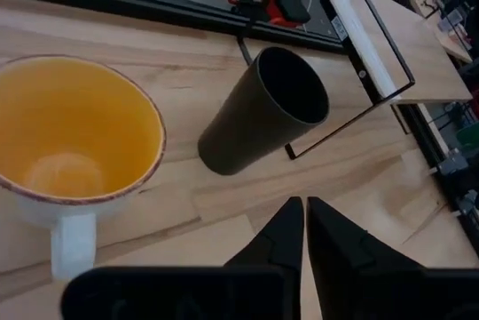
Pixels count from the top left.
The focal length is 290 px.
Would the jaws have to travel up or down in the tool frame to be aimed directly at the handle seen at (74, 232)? Down.
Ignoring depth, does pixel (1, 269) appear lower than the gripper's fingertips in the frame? Yes.
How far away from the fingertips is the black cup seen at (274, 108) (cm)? 12.1 centimetres.
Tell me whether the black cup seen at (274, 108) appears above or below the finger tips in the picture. Above.
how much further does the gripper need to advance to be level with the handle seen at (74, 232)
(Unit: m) 0.023 metres.
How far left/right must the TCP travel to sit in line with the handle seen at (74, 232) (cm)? 11.1 centimetres left.
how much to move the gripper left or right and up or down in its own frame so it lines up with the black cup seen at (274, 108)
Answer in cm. 1.4 centimetres left, then 2.1 centimetres up.
